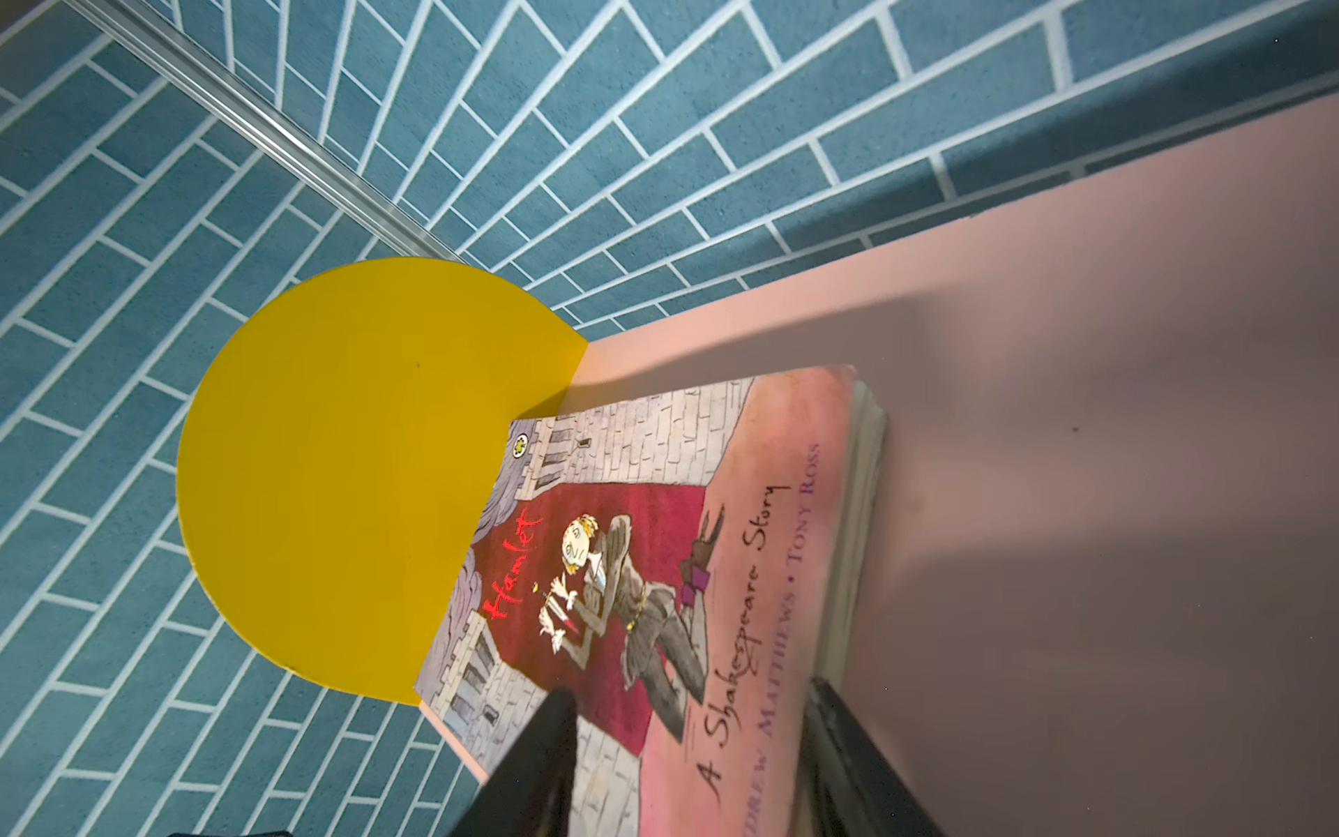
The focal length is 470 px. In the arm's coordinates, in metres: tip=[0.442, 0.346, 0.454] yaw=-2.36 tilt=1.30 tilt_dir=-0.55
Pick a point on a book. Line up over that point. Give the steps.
Book: pixel (657, 582)
Spot straight below the gripper: (718, 724)
Gap right in the picture ≈ -0.018 m
Gap up in the picture ≈ 0.036 m
Picture right, in the arm's axes = (cos(yaw), sin(yaw)) = (cos(-2.36), sin(-2.36)) = (-0.710, -0.704)
Picture up, in the arm's axes = (-sin(yaw), cos(yaw)) = (0.704, -0.710)
Move = gap right · picture right + gap up · picture up = -0.018 · (-0.710, -0.704) + 0.036 · (0.704, -0.710) = (0.038, -0.013) m
Target = tip + move = (0.442, 0.346) + (0.038, -0.013) = (0.480, 0.333) m
Distance to move = √(0.038² + (-0.013)²) = 0.040 m
Lined up already (within 0.02 m)? 0.040 ≥ 0.02, so no
